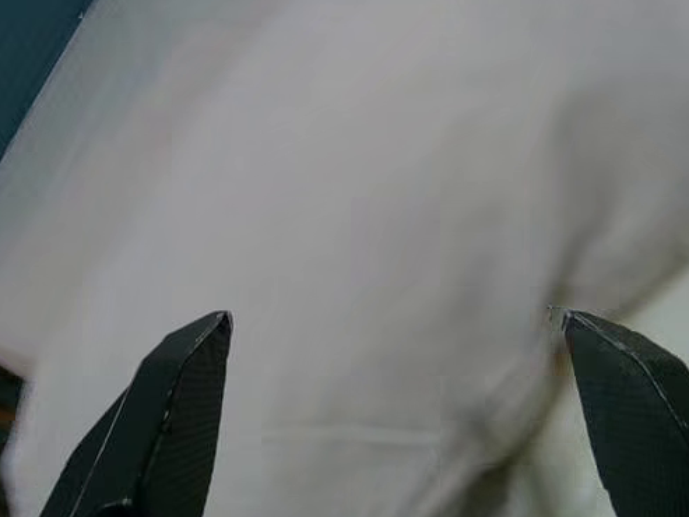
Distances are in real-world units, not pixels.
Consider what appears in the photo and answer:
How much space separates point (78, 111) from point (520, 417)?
86.7cm

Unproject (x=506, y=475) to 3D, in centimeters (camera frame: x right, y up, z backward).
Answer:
(6.1, -8.2, -21.4)

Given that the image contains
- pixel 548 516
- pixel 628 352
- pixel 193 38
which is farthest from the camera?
pixel 193 38

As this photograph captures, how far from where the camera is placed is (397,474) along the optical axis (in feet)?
0.706

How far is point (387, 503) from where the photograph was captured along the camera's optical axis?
21.6 cm

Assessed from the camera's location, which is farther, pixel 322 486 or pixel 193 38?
pixel 193 38

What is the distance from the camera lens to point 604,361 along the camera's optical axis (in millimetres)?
98

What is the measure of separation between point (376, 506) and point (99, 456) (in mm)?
164

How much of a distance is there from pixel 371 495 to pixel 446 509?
0.030 m

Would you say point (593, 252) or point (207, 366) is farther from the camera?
point (593, 252)

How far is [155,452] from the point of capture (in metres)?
0.074

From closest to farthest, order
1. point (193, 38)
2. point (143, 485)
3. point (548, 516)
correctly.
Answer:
point (143, 485) → point (548, 516) → point (193, 38)

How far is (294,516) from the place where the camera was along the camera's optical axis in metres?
0.222

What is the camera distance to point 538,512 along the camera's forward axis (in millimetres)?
205

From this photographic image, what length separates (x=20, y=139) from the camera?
3.135 ft

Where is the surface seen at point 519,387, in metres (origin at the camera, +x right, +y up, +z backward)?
(0.066, -0.048, -0.213)

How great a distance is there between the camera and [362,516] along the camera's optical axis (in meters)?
0.215

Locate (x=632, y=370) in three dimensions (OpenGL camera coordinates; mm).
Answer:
(45, -18, -88)

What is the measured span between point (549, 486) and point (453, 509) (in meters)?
0.037

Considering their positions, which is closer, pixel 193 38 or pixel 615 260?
pixel 615 260

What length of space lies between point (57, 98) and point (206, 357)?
1.006m

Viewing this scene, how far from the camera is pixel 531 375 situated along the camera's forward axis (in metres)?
0.212
